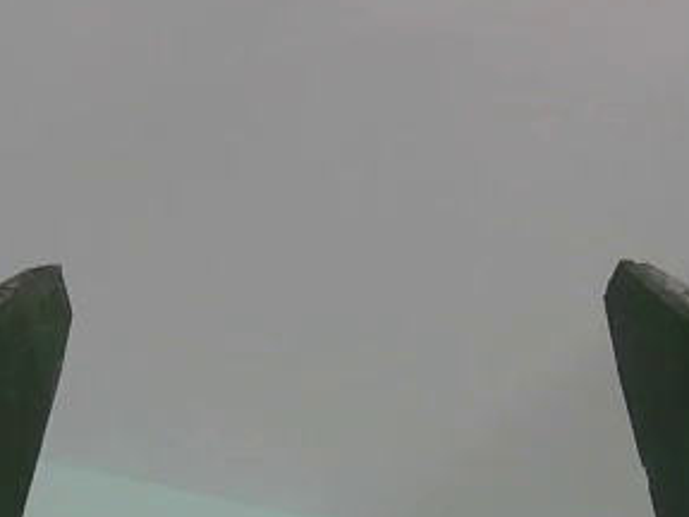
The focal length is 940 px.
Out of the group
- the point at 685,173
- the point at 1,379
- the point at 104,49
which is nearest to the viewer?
the point at 1,379

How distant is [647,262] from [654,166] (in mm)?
80

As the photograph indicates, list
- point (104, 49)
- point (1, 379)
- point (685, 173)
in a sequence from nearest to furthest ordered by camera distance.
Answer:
point (1, 379) < point (104, 49) < point (685, 173)

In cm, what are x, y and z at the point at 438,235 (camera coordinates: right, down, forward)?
(7.6, -2.0, 75.6)

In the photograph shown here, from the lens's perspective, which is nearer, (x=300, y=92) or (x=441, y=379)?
(x=300, y=92)

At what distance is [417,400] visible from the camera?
31.19 inches

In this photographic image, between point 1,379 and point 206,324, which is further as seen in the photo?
point 206,324

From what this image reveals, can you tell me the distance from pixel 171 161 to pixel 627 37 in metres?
0.374

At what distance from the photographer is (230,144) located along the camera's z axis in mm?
728

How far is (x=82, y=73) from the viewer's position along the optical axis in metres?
0.706

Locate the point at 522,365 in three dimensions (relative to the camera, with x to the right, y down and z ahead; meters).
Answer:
(0.148, 0.086, 0.790)

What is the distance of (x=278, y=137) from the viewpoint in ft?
2.390

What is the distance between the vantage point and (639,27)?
723 mm

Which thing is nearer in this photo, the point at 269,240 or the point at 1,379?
the point at 1,379

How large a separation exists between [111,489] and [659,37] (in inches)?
21.98

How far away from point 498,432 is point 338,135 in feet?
0.936

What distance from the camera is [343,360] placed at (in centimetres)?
77.8

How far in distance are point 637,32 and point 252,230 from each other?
344mm

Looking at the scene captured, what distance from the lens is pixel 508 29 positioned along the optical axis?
71.7 cm

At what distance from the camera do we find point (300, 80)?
718 millimetres

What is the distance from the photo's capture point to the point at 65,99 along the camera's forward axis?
0.711m

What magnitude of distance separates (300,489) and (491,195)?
0.293 m

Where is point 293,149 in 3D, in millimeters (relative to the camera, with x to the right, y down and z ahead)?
(-40, -86, 732)
